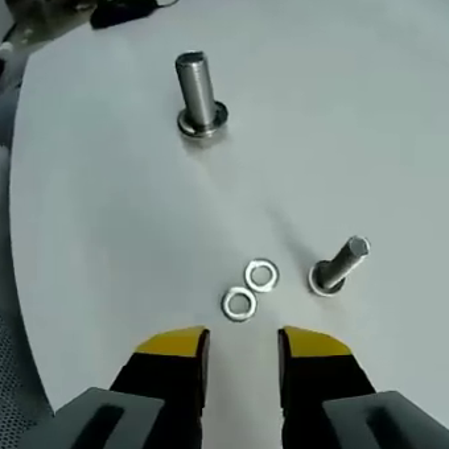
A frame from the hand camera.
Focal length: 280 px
Prompt: camera frame: the location of the black mouse at (118, 9) relative to the small washer at (233, 292), as left/right, up/down, forward/back distances? [m] Use signs: + is right and down and forward. Answer in JSON.
Response: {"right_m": -0.172, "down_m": -0.338, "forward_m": 0.169}

Prompt: Is the small washer too wide for gripper fingers that max out at 0.04 m? Answer in JSON.
Response: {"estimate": false}

